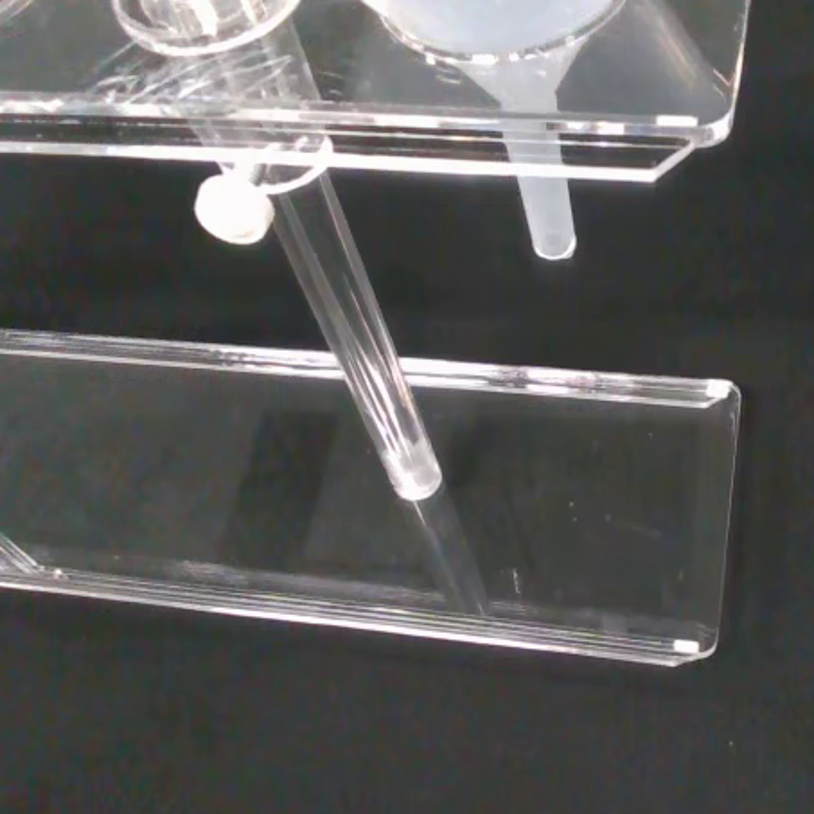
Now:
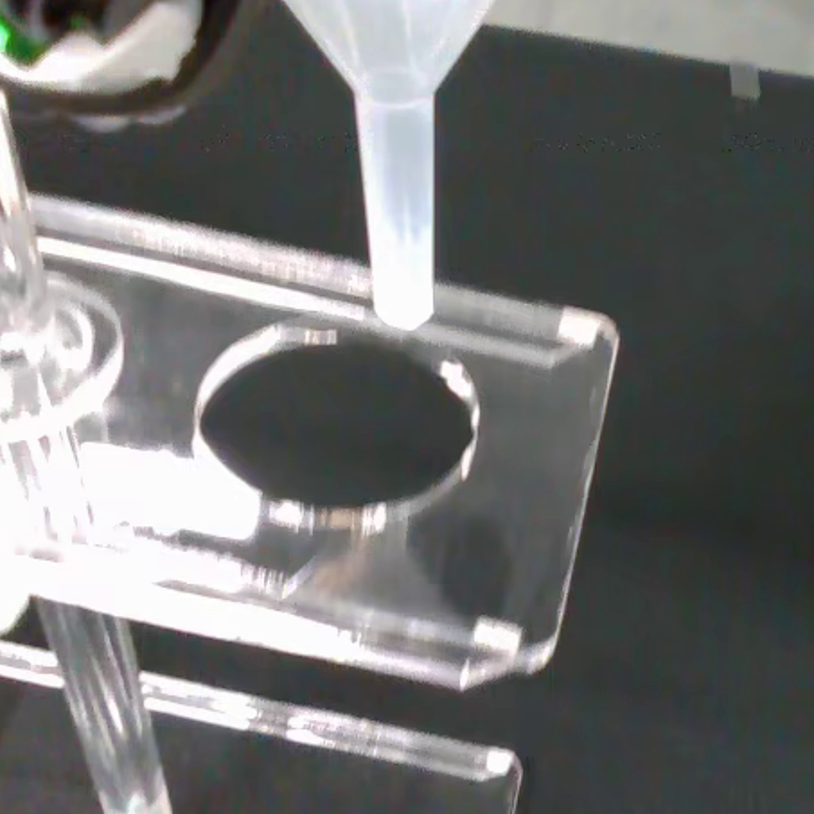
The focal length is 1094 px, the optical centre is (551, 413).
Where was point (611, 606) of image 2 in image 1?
[813, 245]
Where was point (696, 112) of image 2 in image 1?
out of view
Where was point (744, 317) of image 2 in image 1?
out of view
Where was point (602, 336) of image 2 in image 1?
out of view
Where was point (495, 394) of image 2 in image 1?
out of view
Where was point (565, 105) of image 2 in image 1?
out of view
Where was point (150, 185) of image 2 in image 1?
out of view
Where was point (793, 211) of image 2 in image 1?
out of view
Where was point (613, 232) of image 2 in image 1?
out of view
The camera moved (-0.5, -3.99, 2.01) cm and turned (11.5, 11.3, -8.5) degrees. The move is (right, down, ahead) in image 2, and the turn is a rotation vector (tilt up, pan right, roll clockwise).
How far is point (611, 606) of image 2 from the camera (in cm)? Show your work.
Match in image 1: (813, 245)
Lens distortion: small
With the camera's turn undone = (813, 245) rotated by (-11.5, -11.3, 8.5) degrees = (596, 491)
Parallax in y = 491 − 606 = -115 px
Pixels from centre = 491 − 413 = 78 px
Depth = (focal length × move down − pixels from centre × move ahead) ÷ parallax = (1094 × (-3.99) − 78 × 2.01) ÷ (-115) = (-4365.06 − 156.78) ÷ (-115) = -4521.84 ÷ (-115) = 39.3 cm
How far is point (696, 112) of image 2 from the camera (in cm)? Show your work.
Match in image 1: out of view, so can't triangulate
Depth by eye ≈ 65.5 cm
